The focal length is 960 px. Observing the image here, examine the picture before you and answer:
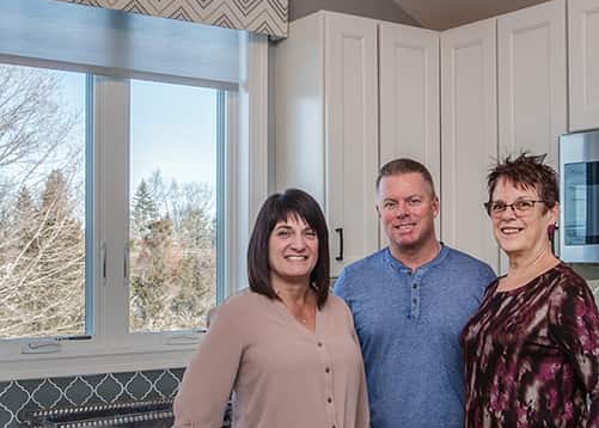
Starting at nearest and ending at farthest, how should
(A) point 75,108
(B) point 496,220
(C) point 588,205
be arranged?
(B) point 496,220 < (C) point 588,205 < (A) point 75,108

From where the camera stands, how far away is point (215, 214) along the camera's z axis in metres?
3.45

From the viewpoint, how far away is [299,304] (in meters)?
2.23

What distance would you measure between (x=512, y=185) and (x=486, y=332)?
12.7 inches

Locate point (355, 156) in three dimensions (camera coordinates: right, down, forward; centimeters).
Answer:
(19, -19, 316)

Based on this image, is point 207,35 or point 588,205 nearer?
point 588,205

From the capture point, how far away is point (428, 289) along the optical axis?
7.33 ft

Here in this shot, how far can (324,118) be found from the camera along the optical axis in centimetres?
312

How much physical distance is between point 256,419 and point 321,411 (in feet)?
0.47

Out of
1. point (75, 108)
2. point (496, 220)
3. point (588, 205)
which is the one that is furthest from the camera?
point (75, 108)

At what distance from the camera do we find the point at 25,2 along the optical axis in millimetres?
3016

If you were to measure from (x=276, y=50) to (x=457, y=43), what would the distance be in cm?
64

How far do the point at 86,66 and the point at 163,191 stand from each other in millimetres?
486

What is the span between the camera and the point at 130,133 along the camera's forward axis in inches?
130

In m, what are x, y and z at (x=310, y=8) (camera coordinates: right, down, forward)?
(0.04, -0.75, 3.51)

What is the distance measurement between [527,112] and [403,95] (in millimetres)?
468

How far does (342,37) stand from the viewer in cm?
316

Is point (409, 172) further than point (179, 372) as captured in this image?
No

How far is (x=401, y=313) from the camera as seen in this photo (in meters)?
2.24

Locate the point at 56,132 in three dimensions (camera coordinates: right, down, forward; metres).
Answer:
(-0.78, -0.26, 3.17)

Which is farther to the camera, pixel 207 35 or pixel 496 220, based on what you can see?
pixel 207 35

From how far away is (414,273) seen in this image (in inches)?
89.4

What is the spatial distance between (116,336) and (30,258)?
0.37 metres
